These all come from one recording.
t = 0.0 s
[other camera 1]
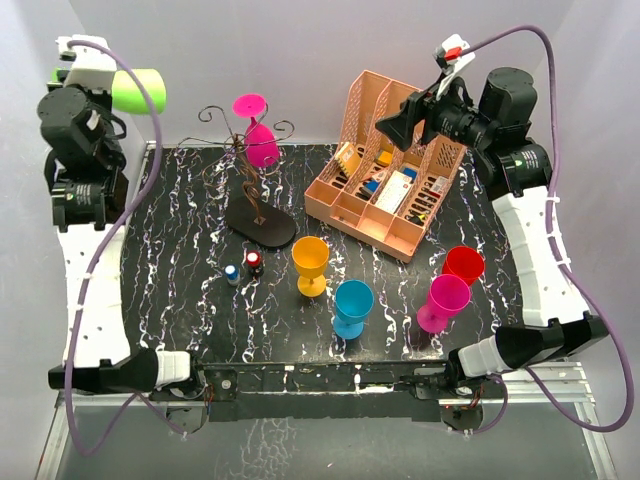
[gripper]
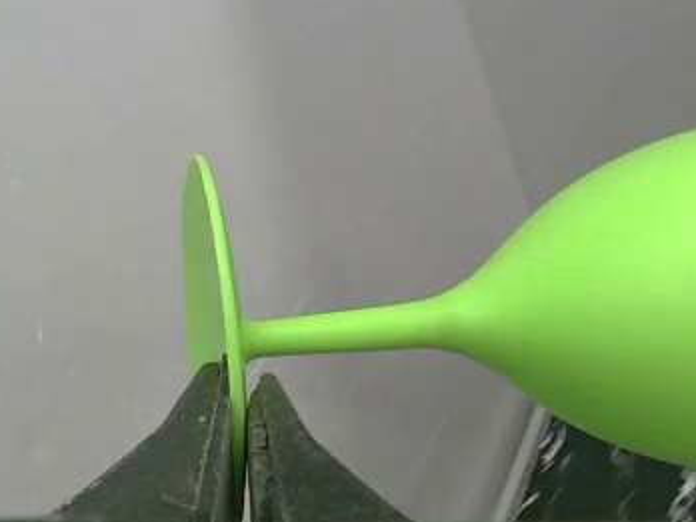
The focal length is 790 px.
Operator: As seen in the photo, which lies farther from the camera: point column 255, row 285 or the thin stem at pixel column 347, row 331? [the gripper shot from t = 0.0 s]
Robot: Point column 255, row 285.
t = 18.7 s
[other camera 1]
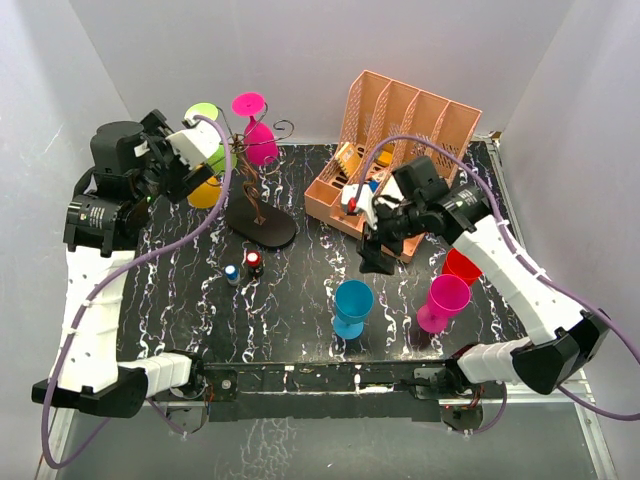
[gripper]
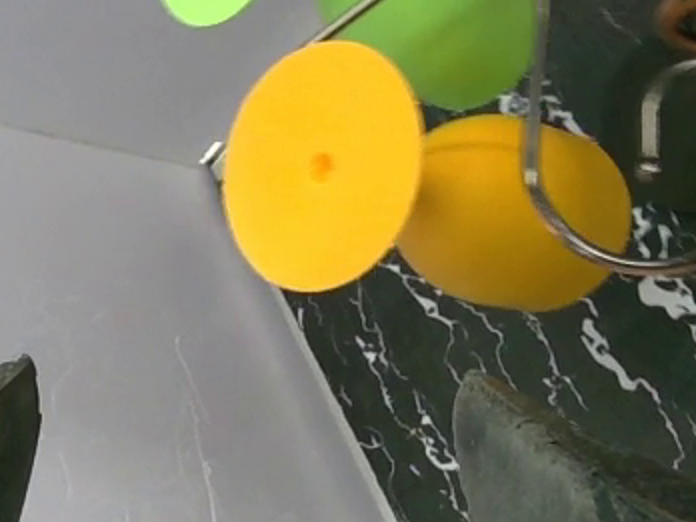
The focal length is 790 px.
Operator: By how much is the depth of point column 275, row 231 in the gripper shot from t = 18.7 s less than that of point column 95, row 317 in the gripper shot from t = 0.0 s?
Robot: 9.9 cm.
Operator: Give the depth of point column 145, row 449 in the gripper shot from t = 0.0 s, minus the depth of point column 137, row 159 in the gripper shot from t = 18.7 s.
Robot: -65.3 cm.
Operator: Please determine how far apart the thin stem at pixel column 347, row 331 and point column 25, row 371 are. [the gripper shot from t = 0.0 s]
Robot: 21.6 cm.
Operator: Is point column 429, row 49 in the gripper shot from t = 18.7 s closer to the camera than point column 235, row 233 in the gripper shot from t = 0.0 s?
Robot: Yes.
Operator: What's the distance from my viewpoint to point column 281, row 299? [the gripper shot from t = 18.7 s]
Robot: 71.0 cm.
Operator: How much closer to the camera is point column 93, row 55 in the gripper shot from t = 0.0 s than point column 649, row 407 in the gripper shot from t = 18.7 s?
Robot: 17.0 cm.
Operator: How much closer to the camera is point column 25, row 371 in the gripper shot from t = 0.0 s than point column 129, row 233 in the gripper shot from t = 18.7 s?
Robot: 35.7 cm.
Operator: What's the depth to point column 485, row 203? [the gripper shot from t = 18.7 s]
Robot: 28.6 cm.
